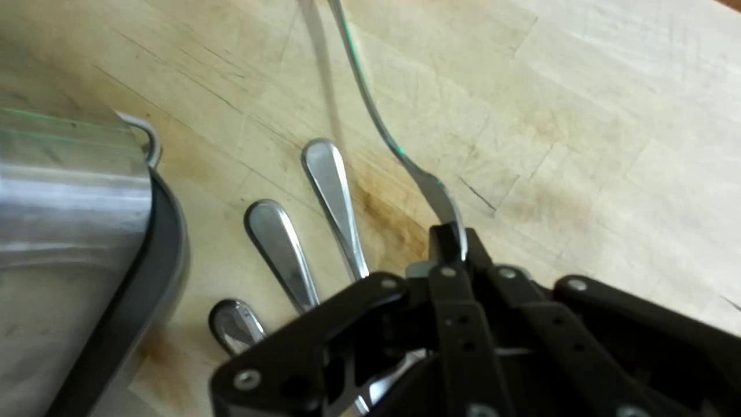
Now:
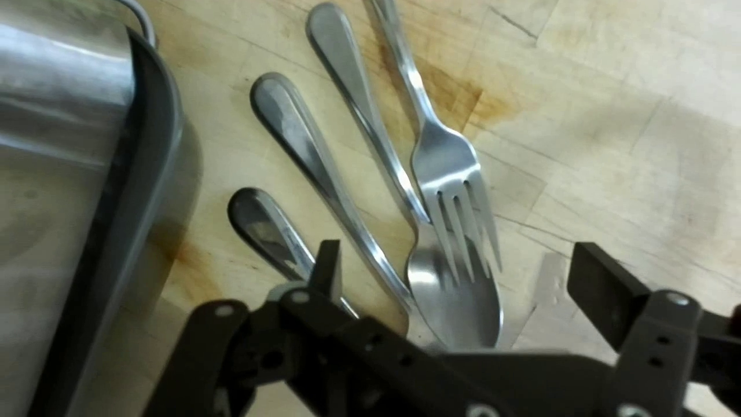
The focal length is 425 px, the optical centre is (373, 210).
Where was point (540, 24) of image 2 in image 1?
[498, 200]
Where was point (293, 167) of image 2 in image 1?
[276, 284]
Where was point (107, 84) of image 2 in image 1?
[128, 227]
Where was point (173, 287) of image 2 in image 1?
[143, 382]
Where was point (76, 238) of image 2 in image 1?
[71, 358]
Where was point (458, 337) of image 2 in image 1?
out of view
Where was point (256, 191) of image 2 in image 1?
[238, 303]
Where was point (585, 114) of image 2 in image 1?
hidden
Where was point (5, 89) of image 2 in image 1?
[48, 253]
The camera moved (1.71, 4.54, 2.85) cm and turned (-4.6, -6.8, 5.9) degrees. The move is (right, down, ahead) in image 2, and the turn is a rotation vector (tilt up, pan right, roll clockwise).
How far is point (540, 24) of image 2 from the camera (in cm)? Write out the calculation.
In image 1: (498, 200)
Lens distortion: small
Corrected for the turn = (498, 200) rotated by (4.6, 6.8, -5.9) degrees = (552, 148)
Parallax in y = 148 − 24 = 124 px
Pixels from centre = 148 − 210 = -62 px
Depth = (focal length × move down − pixels from centre × move ahead) ÷ parallax = (425 × 4.54 − (-62) × 2.85) ÷ 124 = (1929.5 − (-176.7)) ÷ 124 = 2106.2 ÷ 124 = 17.0 cm
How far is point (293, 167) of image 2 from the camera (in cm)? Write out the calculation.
In image 1: (276, 284)
Lens distortion: small
Corrected for the turn = (276, 284) rotated by (4.6, 6.8, -5.9) degrees = (335, 255)
Parallax in y = 255 − 167 = 88 px
Pixels from centre = 255 − 210 = 45 px
Depth = (focal length × move down − pixels from centre × move ahead) ÷ parallax = (425 × 4.54 − 45 × 2.85) ÷ 88 = (1929.5 − 128.25) ÷ 88 = 1801.25 ÷ 88 = 20.5 cm
